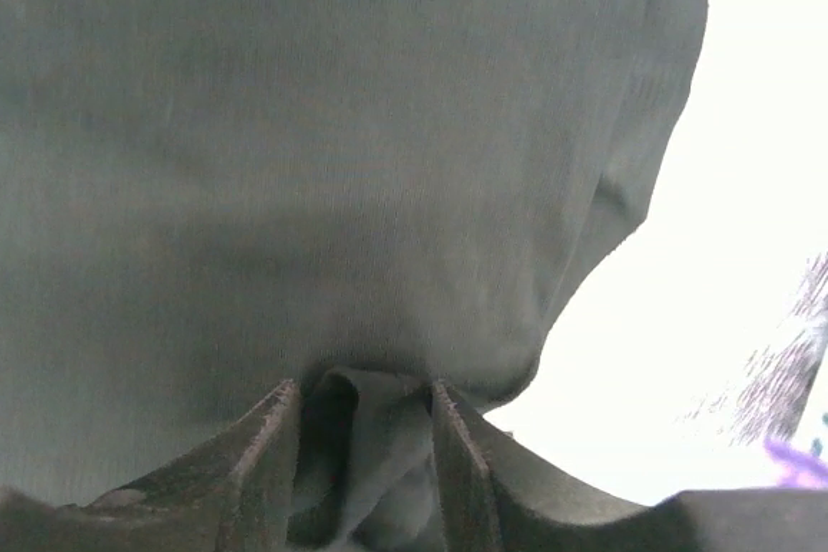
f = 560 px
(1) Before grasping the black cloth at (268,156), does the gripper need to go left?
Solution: yep
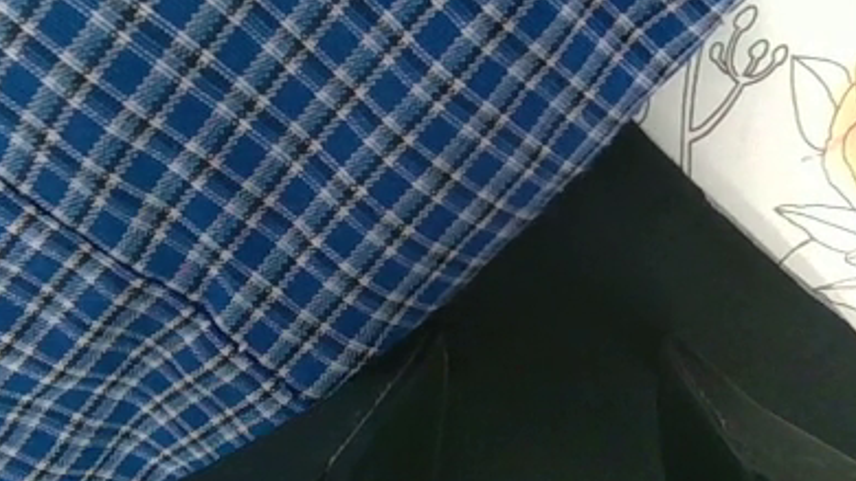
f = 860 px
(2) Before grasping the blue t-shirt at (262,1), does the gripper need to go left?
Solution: yep
